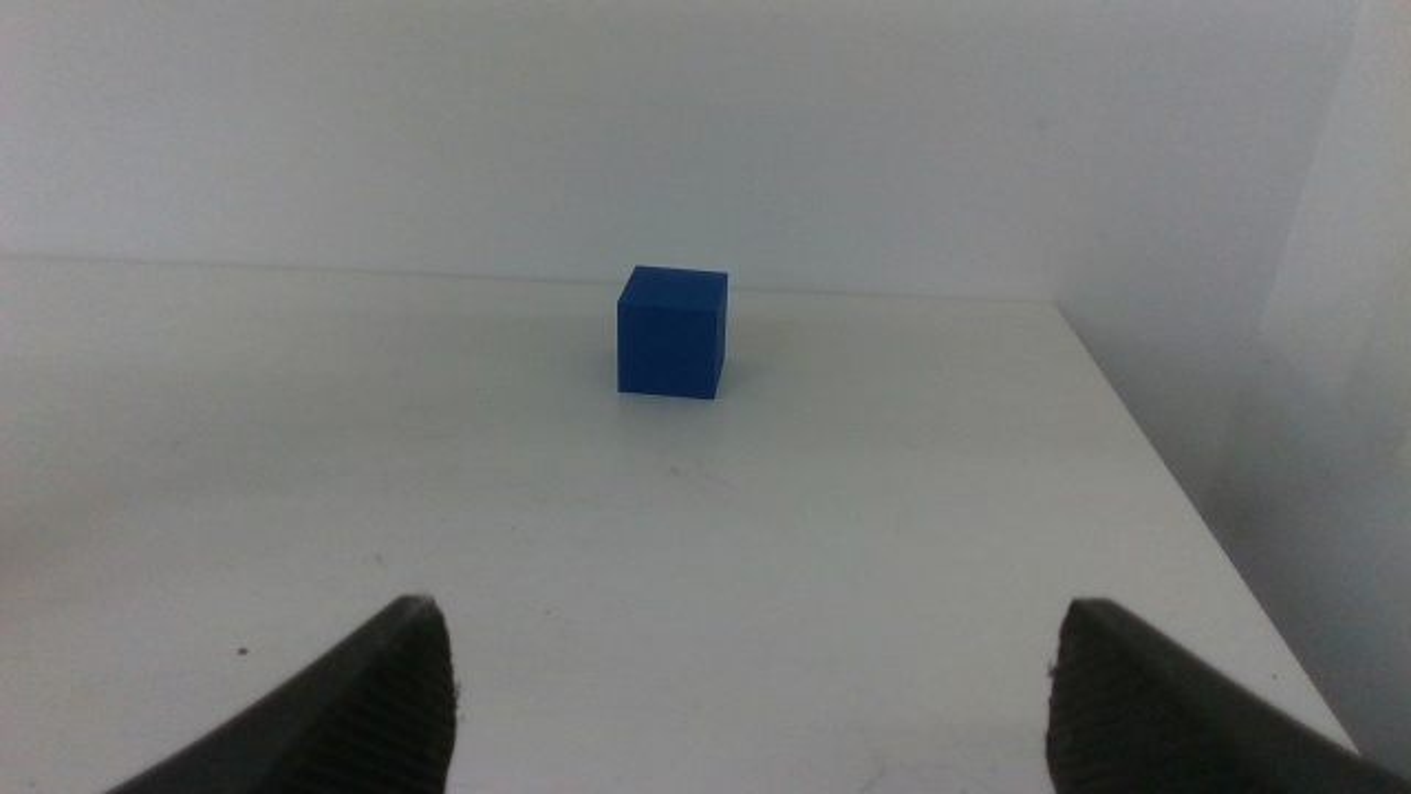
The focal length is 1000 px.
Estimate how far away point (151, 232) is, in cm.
63.6
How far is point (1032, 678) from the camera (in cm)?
34.4
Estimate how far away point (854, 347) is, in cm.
57.0
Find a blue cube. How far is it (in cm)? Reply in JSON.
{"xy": [673, 298], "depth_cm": 49.0}
